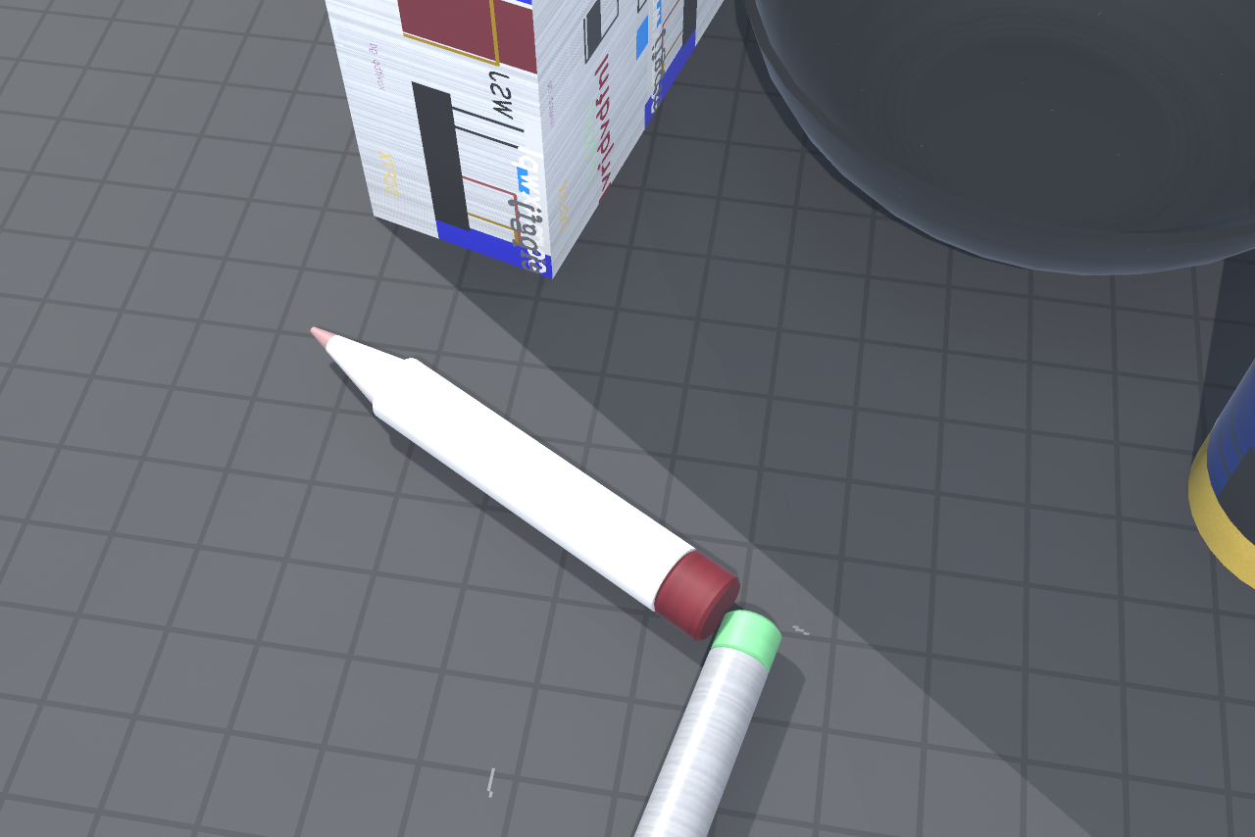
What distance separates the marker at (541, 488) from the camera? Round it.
14 in.
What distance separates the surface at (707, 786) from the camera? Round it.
13 in.
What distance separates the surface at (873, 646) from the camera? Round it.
14 in.
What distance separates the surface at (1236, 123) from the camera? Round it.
17 in.
